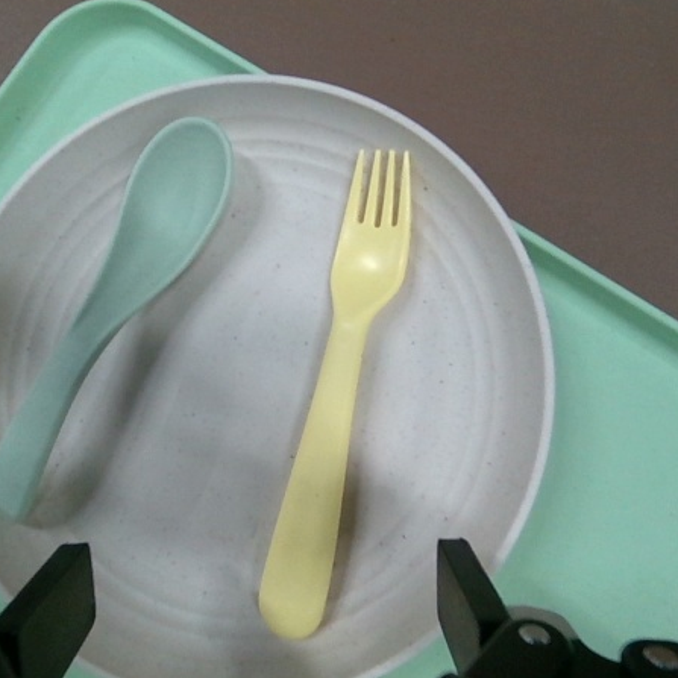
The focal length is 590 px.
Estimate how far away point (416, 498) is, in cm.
19.3
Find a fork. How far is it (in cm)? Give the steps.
Pixel: (373, 235)
Endpoints: (285, 637), (394, 153)
Size in the image = √((394 − 285)² + (637 − 153)²) = 496 px
Actual size ≈ 15.8 cm
Distance from the camera = focal length × actual size / size in the image = 590 × 15.8 / 496 = 18.8 cm
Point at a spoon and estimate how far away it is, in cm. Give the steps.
Pixel: (175, 200)
Endpoints: (13, 519), (211, 123)
Size in the image = √((211 − 13)² + (519 − 123)²) = 443 px
Actual size ≈ 14.3 cm
Distance from the camera = focal length × actual size / size in the image = 590 × 14.3 / 443 = 19.0 cm
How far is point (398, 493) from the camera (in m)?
0.19
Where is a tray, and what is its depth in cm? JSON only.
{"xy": [654, 534], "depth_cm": 18.2}
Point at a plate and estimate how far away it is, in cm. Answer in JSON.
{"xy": [172, 458], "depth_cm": 20.4}
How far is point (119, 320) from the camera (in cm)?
19.1
